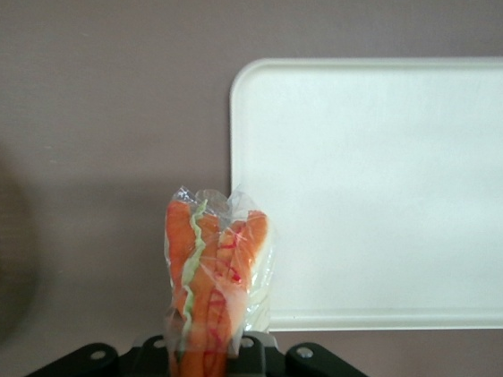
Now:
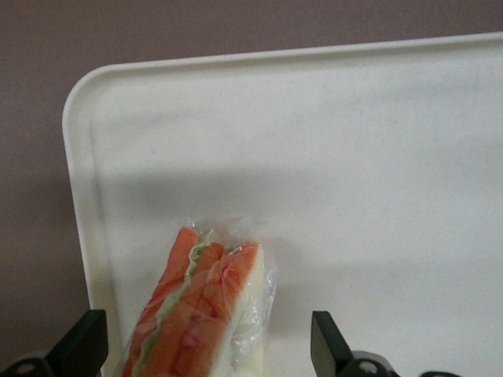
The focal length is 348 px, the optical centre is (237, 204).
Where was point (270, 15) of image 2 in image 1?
[363, 38]
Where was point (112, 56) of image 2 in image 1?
[262, 53]
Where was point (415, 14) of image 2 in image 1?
[447, 45]
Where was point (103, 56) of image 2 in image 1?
[256, 53]
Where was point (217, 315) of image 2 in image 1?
moved
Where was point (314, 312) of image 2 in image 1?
on the gripper
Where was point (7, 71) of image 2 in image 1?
[191, 56]
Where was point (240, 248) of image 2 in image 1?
moved
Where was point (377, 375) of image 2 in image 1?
on the gripper
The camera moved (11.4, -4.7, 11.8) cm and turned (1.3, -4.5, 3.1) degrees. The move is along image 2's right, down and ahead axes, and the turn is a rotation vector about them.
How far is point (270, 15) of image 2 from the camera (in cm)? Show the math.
Match in image 1: (363, 38)
Lens distortion: small
With the camera's turn undone = (363, 38) rotated by (-1.3, 4.5, -3.1) degrees = (384, 35)
Disparity in x = 384 − 270 = 114 px
Pixels from centre = 384 − 237 = 147 px
Depth = (focal length × move right − pixels from centre × move ahead) ÷ disparity = (348 × 11.4 − 147 × 11.8) ÷ 114 = (3967.2 − 1734.6) ÷ 114 = 2232.6 ÷ 114 = 19.6 cm
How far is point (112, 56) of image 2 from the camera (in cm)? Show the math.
Match in image 1: (262, 53)
Lens distortion: small
With the camera's turn undone = (262, 53) rotated by (-1.3, 4.5, -3.1) degrees = (281, 59)
Disparity in x = 281 − 112 = 169 px
Pixels from centre = 281 − 237 = 44 px
Depth = (focal length × move right − pixels from centre × move ahead) ÷ disparity = (348 × 11.4 − 44 × 11.8) ÷ 169 = (3967.2 − 519.2) ÷ 169 = 3448 ÷ 169 = 20.4 cm
